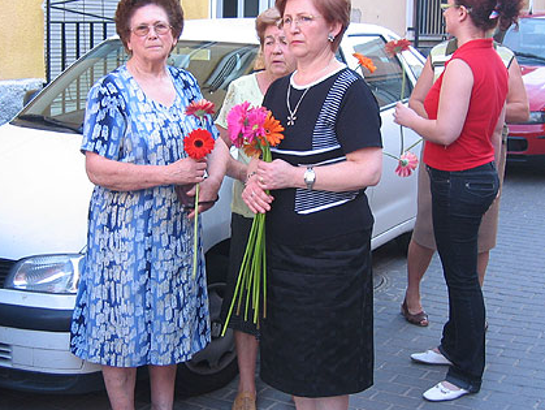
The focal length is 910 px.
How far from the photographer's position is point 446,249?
4417 millimetres

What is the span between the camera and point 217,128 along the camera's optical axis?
4.18 metres

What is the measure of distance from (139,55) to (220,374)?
1.67m

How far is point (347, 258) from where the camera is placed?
338 cm

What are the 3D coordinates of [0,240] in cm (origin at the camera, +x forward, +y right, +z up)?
(394, -119, -15)

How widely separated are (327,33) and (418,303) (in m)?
2.59

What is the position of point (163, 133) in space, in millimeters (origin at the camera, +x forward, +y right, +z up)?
(3650, -441, 289)

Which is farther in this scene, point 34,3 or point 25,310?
point 34,3

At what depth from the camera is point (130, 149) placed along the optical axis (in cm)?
360

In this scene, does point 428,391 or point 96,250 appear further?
point 428,391

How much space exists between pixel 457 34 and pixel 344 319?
1684 mm

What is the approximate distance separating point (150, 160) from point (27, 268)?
751 millimetres

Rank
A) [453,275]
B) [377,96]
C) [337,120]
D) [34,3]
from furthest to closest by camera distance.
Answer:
1. [34,3]
2. [377,96]
3. [453,275]
4. [337,120]

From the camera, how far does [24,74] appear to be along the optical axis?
27.0ft

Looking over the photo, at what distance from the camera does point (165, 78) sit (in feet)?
12.5

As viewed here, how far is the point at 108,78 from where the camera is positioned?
11.9 ft

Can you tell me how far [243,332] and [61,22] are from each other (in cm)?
513

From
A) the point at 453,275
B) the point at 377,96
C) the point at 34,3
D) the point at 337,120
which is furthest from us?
the point at 34,3

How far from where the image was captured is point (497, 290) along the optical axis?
631 centimetres

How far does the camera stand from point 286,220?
3374 mm

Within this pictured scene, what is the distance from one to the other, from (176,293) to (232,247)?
498mm

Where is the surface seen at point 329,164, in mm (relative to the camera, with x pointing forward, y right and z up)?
(3333, 209, 148)

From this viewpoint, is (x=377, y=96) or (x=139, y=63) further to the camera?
(x=377, y=96)
